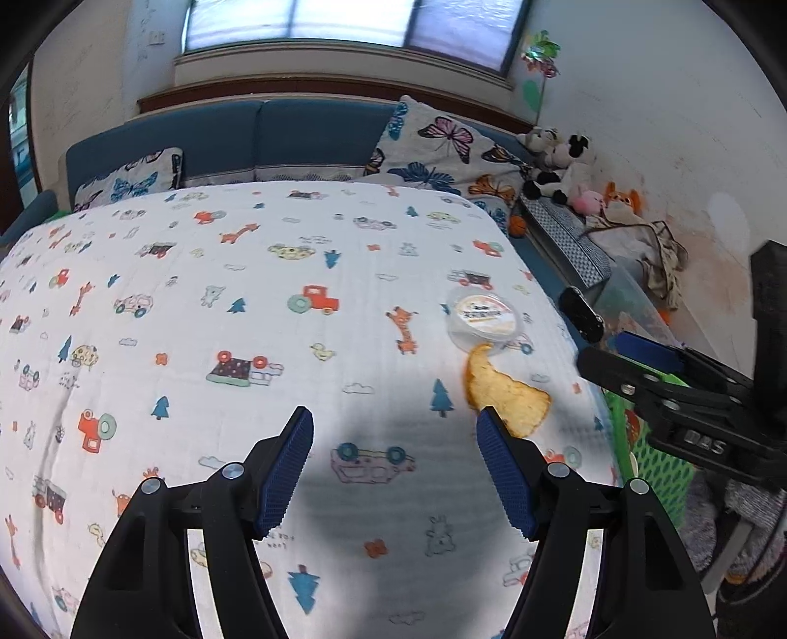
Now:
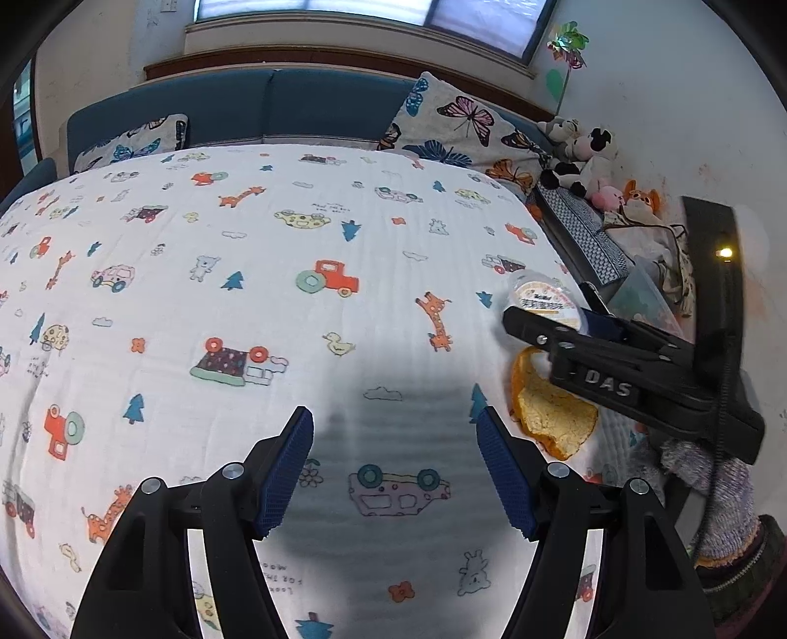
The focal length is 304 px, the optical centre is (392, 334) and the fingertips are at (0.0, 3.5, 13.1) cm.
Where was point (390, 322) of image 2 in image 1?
[365, 333]
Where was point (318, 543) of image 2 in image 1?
[306, 505]
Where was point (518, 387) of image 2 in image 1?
[470, 378]
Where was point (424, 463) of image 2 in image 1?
[392, 442]
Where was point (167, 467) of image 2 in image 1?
[186, 452]
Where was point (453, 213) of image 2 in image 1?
[423, 235]
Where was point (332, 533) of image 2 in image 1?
[318, 497]
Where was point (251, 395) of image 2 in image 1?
[255, 393]
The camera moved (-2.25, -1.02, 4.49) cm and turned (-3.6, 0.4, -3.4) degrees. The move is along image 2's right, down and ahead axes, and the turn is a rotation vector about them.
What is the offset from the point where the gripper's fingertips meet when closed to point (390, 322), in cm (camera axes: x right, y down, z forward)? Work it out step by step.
In image 1: (365, 333)
Lens distortion: small
Corrected for the turn = (365, 333) rotated by (3.6, -0.4, 3.4) degrees = (363, 312)
Parallax in x = 363 - 390 = -27 px
Pixels from centre = 363 - 392 = -29 px
Depth = (focal length * move right - pixels from centre * move ahead) / parallax = (304 * (-2.25) - (-29) * 4.49) / (-27) = (-684 - (-130.21)) / (-27) = -553.79 / (-27) = 20.5 cm
Right of the camera = (x - centre x) * depth / focal length = (390 - 392) * 20.5 / 304 = -0.1 cm
Down from the camera = (y - centre y) * depth / focal length = (322 - 334) * 20.5 / 304 = -0.8 cm
From the fingertips = (right, down, depth) - fingertips = (-0.1, -0.8, 20.5) - (0.0, 3.5, 13.1) = (-0.1, -4.3, 7.4) cm
Between the fingers? no
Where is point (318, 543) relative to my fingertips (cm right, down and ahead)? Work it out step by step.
In image 1: (306, 505)
Lens distortion: too large to triangulate
Estimated depth ≈ 11.6 cm
Right of the camera ≈ -3.5 cm
Down from the camera ≈ 10.0 cm
From the fingertips = (right, down, depth) - fingertips = (-3.5, 10.0, 11.6) - (0.0, 3.5, 13.1) = (-3.5, 6.5, -1.5) cm
Between the fingers? no
